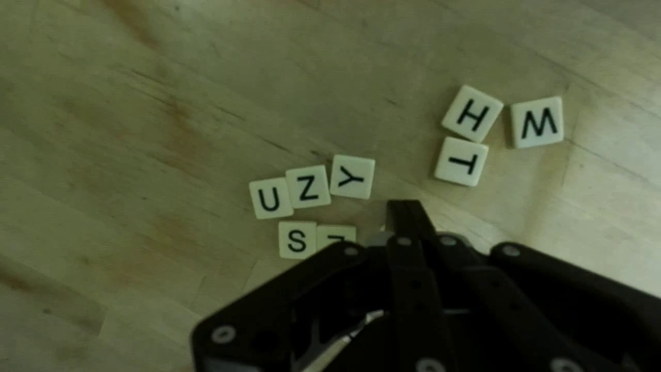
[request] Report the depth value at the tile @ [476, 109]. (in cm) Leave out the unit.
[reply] 15.7
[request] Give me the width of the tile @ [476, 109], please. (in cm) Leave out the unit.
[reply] 1.9
